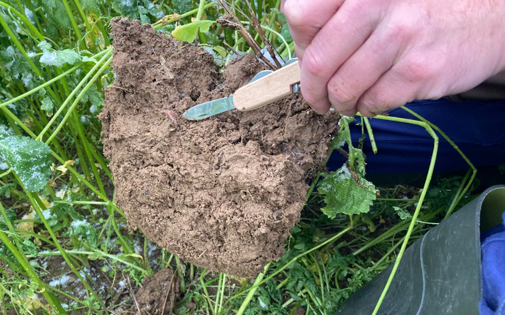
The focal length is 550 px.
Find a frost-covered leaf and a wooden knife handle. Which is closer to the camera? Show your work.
Frost-covered leaf: pixel (346, 193), depth ≈ 50.8 cm
Wooden knife handle: pixel (268, 88), depth ≈ 45.9 cm
Comparison: 45.9 < 50.8
Closer to the camera: wooden knife handle
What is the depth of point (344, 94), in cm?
41.3
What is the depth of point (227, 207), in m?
0.482
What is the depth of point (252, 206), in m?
0.471
